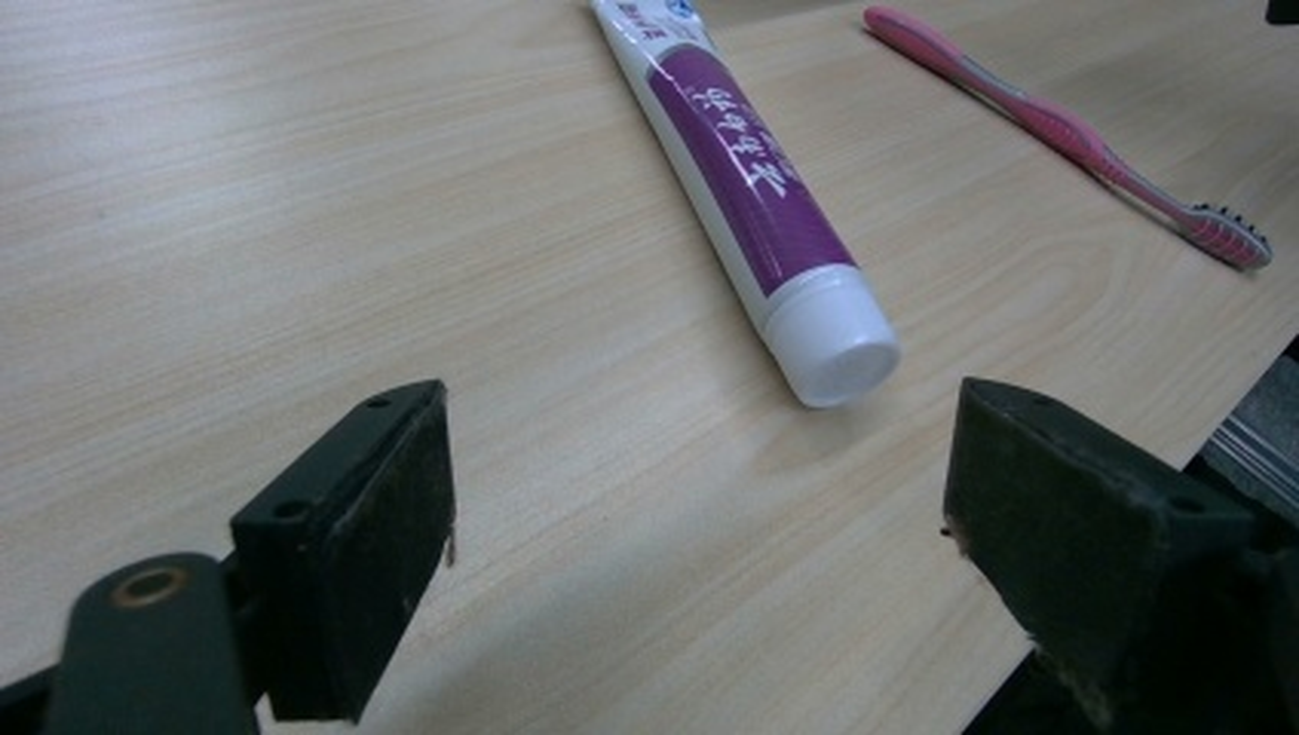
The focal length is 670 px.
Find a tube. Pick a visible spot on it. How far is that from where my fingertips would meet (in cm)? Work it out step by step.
Where the fingertips would meet: at (706, 411), depth ≈ 11.4 cm
Tube: at (819, 320), depth ≈ 15.5 cm
Forward = object depth - fingertip depth = 15.5 - 11.4 = 4.1 cm
Right of the fingertips ≈ 3.0 cm
Down from the fingertips ≈ -1.9 cm
Total distance = sqrt(forward^2 + right^2 + down^2) = sqrt(4.1^2 + 3.0^2 + (-1.9)^2) = 5.4 cm
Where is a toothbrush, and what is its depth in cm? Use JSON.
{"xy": [1214, 231], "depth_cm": 24.9}
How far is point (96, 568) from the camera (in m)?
0.120
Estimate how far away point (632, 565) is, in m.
0.141
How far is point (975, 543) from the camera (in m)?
0.091
